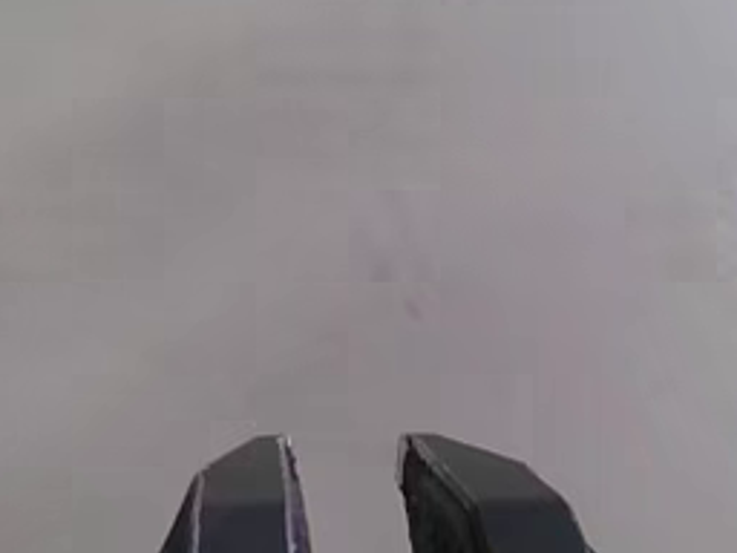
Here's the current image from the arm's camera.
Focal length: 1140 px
- What's nearer the camera in this picture, pixel [277, 548] or pixel [225, 105]? Answer in a sentence.
- That would be pixel [277, 548].
- Please report the distance between the lens and pixel [188, 122]. Use millimeters. A rough figure will do. Answer in a sentence.
- It's 173 mm away.
- How far away from the viewer does pixel [441, 231] sit? Use millimeters. A rough figure will do. Tell me briefly.
- Roughly 171 mm.
- How far is pixel [200, 102] from where the picture was taken? Use millimeters. A rough figure will do. Answer in a sentence.
- That's 176 mm.
- Camera-to-pixel [18, 226] range? Use millimeters. A rough figure will do. Tell me briefly.
- Roughly 159 mm from the viewpoint.
- Calculate the distance from pixel [277, 548] to pixel [441, 231]. Use millimeters. A rough figure will do. Answer in a sentence.
- They're about 102 mm apart.
